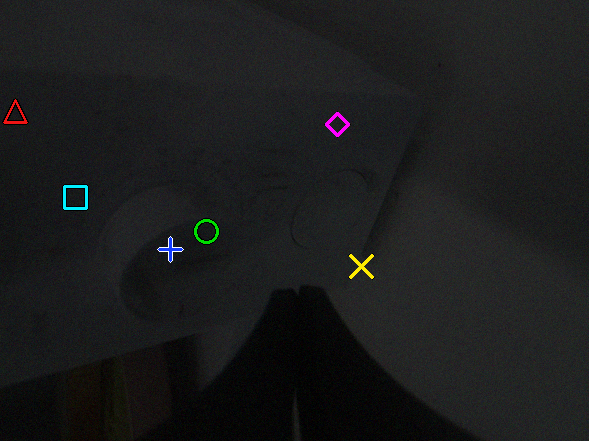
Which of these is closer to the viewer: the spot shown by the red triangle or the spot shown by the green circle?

I'd say the spot shown by the red triangle.

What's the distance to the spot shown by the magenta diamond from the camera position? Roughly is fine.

I'd estimate 0.15 m.

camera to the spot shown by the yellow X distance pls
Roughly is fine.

Approximately 0.23 m.

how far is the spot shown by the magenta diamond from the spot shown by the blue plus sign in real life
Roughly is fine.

Just about 0.07 m.

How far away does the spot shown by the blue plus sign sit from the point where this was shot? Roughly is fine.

It's 0.11 m away.

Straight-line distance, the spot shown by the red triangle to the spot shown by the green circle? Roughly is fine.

Around 0.05 m, point to point.

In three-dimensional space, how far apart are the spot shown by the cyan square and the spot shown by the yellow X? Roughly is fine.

~0.15 m

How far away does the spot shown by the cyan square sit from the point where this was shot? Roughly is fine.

0.11 m, roughly.

